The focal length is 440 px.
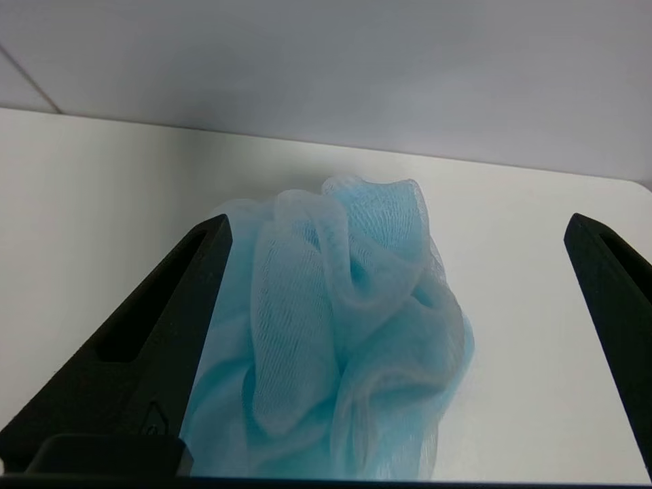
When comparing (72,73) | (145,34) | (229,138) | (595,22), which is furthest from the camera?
(229,138)

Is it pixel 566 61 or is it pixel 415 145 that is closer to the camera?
pixel 566 61

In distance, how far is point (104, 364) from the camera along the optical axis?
7.9cm

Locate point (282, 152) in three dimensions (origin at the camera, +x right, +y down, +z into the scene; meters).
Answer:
(-0.026, -0.056, 0.275)

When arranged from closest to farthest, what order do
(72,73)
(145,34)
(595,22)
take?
1. (595,22)
2. (145,34)
3. (72,73)

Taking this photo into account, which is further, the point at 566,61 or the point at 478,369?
the point at 478,369

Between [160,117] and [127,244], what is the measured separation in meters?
0.077

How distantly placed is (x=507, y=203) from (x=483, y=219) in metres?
0.022

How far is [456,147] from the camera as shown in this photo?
0.905 ft

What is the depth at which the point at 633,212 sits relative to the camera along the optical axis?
29.5cm

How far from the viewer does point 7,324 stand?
0.231 meters

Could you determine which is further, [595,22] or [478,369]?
[478,369]

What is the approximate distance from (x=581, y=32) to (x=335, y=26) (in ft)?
0.337

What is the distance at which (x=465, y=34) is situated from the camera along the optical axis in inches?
7.29

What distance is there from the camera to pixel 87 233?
0.247 metres

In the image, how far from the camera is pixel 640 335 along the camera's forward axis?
8.5cm

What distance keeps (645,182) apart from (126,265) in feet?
1.143

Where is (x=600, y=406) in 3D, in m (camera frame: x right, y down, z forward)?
(0.169, 0.100, 0.257)

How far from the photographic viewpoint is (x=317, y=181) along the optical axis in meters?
0.271

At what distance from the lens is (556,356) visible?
262 millimetres

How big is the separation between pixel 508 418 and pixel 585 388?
0.182 feet

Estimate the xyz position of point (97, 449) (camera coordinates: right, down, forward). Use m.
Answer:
(-0.031, 0.028, 0.063)

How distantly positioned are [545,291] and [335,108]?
0.567 ft
